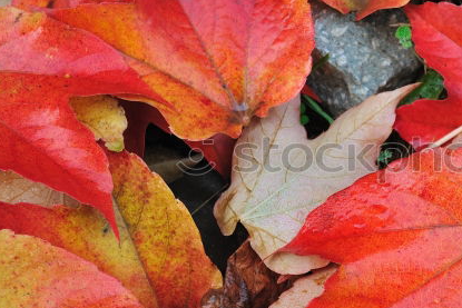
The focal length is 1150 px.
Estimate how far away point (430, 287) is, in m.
0.312
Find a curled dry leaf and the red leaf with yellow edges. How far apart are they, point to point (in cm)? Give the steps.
Curled dry leaf: pixel (300, 172), depth ≈ 33.8 cm
Red leaf with yellow edges: pixel (426, 284), depth ≈ 31.2 cm
Offset in the image plane ≈ 4.7 cm
Depth offset = 33.8 - 31.2 = 2.6 cm
Distance = √(offset in the image plane² + depth offset²) = √(4.7² + 2.6²) = 5.4 cm
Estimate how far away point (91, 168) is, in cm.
31.0
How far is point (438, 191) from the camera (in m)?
0.315
